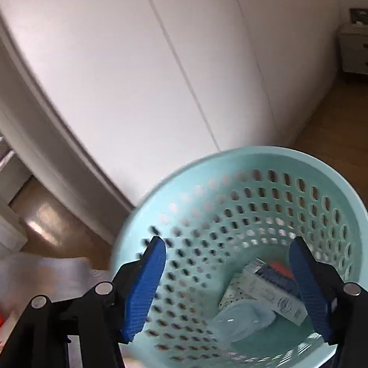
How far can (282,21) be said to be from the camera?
0.838 meters

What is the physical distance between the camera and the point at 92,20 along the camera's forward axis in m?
0.422

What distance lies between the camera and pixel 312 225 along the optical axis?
0.265m

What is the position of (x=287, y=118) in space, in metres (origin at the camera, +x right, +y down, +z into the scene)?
(0.502, -0.330, 1.075)

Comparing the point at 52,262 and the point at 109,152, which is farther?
the point at 109,152

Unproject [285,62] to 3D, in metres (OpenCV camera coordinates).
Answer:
(0.452, -0.578, 0.937)

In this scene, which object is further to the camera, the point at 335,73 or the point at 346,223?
the point at 335,73

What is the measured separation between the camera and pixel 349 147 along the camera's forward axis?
39.08 inches

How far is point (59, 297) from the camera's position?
0.258 metres

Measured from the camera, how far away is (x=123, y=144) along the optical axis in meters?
0.581

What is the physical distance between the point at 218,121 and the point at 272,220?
53.4 centimetres

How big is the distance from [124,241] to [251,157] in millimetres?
179

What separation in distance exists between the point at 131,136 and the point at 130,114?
54 millimetres

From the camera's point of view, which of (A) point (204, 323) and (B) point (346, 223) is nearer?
(B) point (346, 223)

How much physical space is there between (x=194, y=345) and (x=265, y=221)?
20.1 cm

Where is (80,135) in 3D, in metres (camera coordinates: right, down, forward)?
(-0.237, -0.106, 0.498)

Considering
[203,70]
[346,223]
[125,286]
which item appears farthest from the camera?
[203,70]

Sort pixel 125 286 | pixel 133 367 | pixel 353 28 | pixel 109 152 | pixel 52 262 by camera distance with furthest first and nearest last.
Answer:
1. pixel 353 28
2. pixel 109 152
3. pixel 52 262
4. pixel 133 367
5. pixel 125 286

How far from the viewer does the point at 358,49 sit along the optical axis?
3.603 feet

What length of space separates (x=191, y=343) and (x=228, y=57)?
79.8 centimetres

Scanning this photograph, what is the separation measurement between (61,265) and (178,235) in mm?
192

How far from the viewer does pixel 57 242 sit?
1740mm

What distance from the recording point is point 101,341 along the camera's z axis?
5.8 cm
